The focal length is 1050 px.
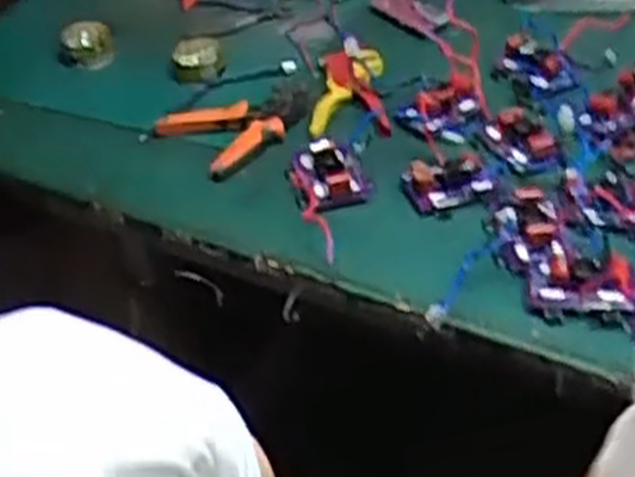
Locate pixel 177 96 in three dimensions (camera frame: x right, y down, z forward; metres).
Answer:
(-0.169, -0.172, 1.270)

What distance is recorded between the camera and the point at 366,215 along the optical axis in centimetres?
110.7

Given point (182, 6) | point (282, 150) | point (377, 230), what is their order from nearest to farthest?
1. point (377, 230)
2. point (282, 150)
3. point (182, 6)

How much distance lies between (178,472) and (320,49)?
83.7cm

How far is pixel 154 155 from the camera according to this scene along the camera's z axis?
1.184 metres

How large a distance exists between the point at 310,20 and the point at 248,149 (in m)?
0.271

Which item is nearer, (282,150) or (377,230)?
(377,230)

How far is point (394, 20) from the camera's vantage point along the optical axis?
1423 mm

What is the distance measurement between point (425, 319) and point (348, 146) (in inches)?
10.03

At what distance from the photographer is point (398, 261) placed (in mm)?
1035

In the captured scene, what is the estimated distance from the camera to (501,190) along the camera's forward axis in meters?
1.093

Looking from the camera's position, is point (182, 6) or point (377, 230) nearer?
point (377, 230)

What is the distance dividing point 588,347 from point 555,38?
18.23 inches

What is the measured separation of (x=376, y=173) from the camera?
113.4 cm

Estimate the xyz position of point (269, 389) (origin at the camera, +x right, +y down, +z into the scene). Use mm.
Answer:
(-58, 184, 1278)

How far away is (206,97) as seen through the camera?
1.270 meters

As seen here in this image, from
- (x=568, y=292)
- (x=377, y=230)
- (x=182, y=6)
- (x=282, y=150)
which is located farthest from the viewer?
(x=182, y=6)

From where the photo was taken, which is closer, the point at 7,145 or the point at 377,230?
the point at 377,230

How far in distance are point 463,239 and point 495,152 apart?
12.9cm

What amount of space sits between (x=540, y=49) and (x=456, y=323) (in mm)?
434

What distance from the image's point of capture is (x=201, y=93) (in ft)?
4.174

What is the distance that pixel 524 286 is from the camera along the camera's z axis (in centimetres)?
102.0

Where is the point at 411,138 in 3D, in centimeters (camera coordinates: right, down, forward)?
(10.2, -10.9, 116.2)
